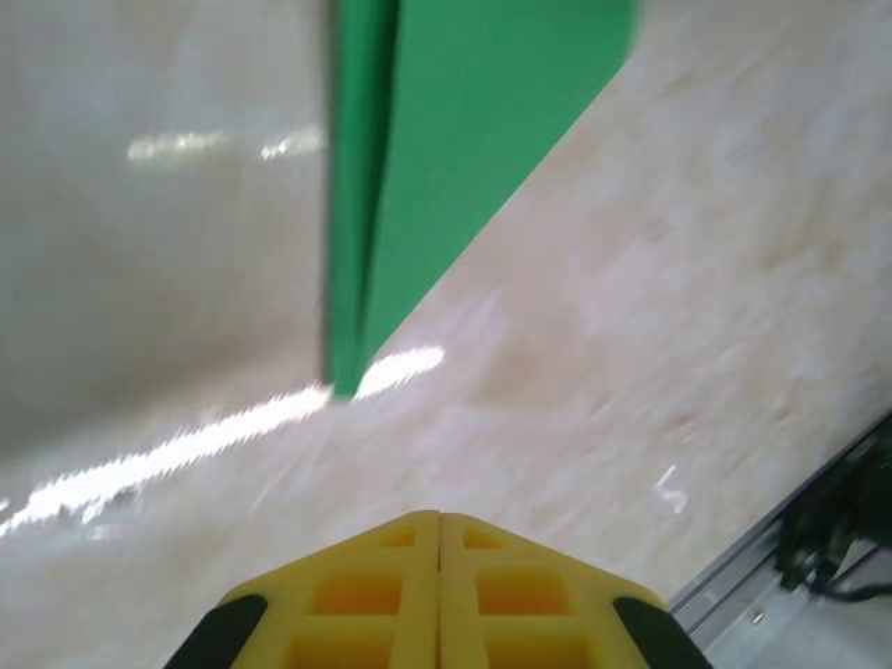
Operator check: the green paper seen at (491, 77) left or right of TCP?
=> Right.
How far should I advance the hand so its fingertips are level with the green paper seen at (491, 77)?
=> 8.4 cm.
